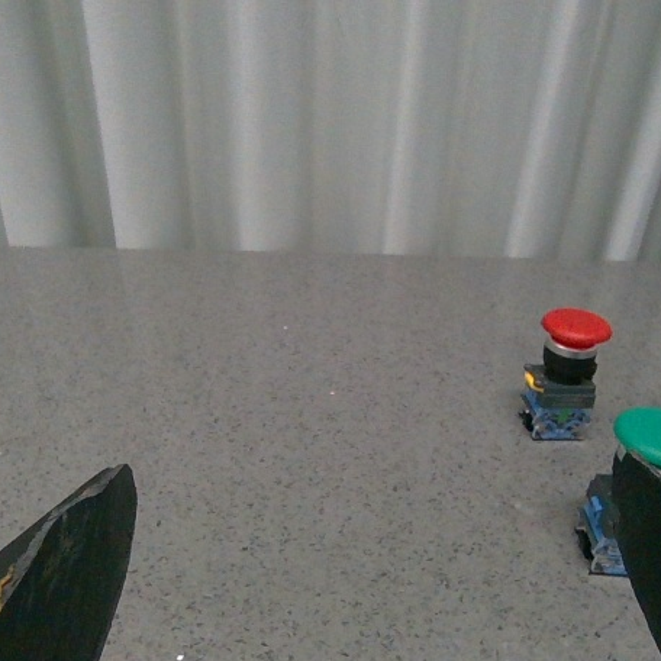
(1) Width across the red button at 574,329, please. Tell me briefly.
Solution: It's about 3.8 centimeters across.
